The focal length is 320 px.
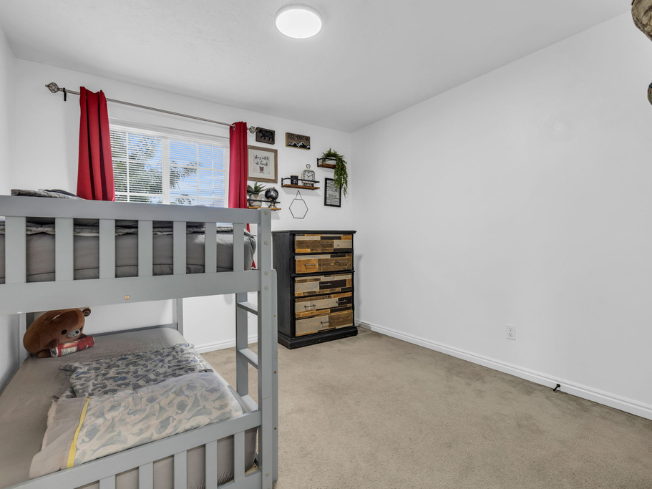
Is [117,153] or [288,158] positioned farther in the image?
[288,158]

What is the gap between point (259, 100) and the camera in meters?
3.25

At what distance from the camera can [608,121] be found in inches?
82.2

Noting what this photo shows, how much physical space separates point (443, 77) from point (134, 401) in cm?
313

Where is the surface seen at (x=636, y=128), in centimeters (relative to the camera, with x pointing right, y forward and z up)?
(188, 198, 70)

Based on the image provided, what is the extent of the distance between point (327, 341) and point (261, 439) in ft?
7.01

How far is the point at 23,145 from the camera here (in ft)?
8.07

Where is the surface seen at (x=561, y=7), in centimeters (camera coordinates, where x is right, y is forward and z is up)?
(141, 195, 142)

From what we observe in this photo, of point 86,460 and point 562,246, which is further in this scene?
point 562,246

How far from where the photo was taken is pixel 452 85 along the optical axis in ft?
9.78

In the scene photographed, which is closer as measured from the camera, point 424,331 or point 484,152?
point 484,152

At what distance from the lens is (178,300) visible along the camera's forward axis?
2.76m

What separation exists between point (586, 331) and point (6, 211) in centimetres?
302

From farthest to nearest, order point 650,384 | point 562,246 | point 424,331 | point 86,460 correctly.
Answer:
point 424,331, point 562,246, point 650,384, point 86,460

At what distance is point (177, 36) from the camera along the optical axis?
7.17 feet

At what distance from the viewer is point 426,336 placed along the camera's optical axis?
128 inches

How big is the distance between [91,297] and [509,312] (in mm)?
2744

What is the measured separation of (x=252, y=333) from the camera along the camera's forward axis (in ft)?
11.4

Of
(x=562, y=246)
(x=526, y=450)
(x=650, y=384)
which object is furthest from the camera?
(x=562, y=246)

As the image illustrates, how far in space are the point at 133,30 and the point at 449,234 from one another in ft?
9.56

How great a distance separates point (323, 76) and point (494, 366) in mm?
2826

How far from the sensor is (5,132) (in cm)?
219

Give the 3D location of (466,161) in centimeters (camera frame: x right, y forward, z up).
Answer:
(126, 290, 74)
